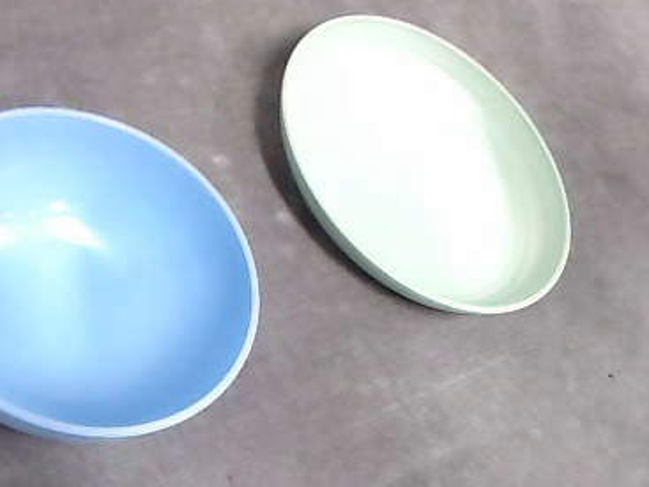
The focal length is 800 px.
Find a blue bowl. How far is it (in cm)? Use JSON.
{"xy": [75, 286], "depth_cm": 34.3}
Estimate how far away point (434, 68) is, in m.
0.51
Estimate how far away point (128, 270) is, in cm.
35.2
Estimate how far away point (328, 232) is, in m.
0.41
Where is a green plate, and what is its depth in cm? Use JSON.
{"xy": [425, 170], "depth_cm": 48.9}
